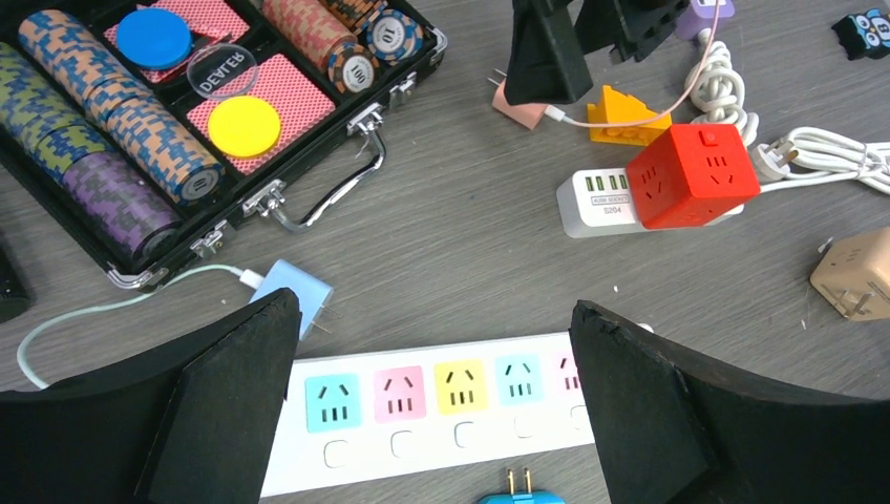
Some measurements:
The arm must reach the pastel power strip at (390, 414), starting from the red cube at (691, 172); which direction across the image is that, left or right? left
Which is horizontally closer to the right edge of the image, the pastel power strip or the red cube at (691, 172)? the red cube
